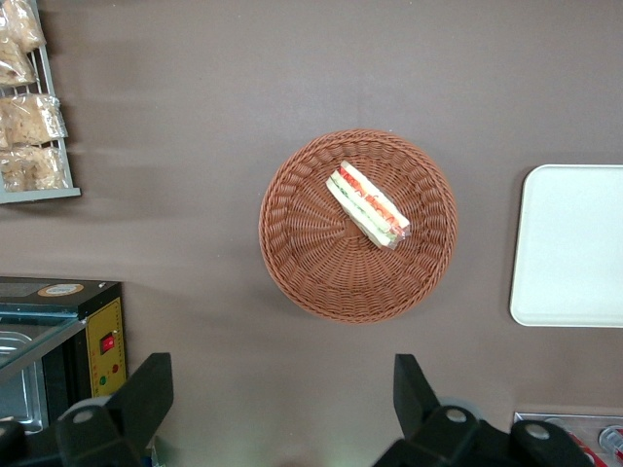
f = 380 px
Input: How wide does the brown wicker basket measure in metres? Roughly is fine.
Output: 0.29
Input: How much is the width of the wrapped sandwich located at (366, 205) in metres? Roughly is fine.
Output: 0.05
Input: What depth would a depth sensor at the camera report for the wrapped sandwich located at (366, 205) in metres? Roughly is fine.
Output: 0.52
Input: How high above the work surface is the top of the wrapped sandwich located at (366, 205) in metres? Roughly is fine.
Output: 0.13
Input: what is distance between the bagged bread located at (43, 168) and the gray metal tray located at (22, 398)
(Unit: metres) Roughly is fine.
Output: 0.35
